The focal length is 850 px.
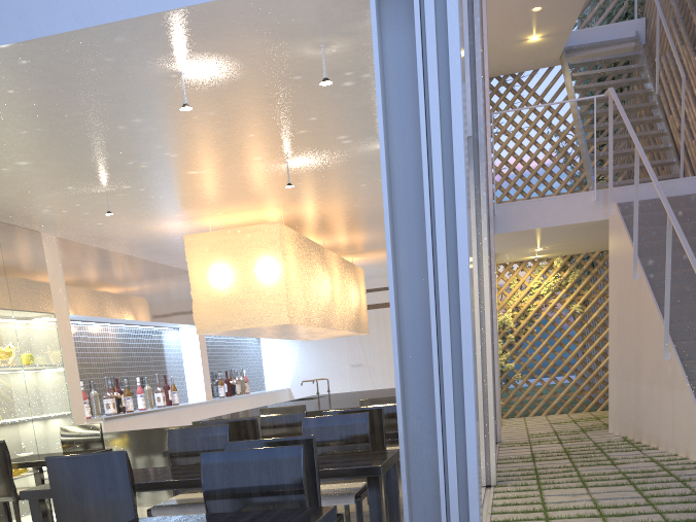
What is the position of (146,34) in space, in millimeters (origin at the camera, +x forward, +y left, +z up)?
(2040, 415, 426)

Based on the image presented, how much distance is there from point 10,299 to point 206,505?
94.6 inches

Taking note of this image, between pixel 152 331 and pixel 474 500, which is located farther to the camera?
pixel 152 331

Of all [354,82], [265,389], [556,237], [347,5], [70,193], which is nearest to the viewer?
[347,5]

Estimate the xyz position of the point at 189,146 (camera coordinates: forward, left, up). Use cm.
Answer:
(291, 48, 32)

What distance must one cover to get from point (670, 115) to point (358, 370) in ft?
9.31

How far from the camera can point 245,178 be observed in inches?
135

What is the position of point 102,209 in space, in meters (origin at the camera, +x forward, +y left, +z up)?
(3.66, 0.97, 0.19)

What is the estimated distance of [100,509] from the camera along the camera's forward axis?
5.81 feet

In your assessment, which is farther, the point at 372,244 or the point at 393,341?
the point at 372,244

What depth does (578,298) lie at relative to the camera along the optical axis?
740 centimetres

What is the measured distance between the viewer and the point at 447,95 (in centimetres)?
185

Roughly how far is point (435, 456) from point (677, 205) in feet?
13.1

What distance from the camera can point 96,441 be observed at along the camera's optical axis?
3574 mm

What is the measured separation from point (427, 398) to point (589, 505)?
4.45 feet

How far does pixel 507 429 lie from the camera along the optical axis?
623 centimetres

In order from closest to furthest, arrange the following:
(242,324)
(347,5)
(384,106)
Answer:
1. (384,106)
2. (347,5)
3. (242,324)

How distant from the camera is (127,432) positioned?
3.92 meters

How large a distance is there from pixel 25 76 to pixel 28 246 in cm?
180

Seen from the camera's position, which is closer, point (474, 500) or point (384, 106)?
point (474, 500)

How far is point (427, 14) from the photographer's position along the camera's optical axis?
72.7 inches

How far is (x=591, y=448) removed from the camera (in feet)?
15.1

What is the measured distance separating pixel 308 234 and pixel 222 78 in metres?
2.51
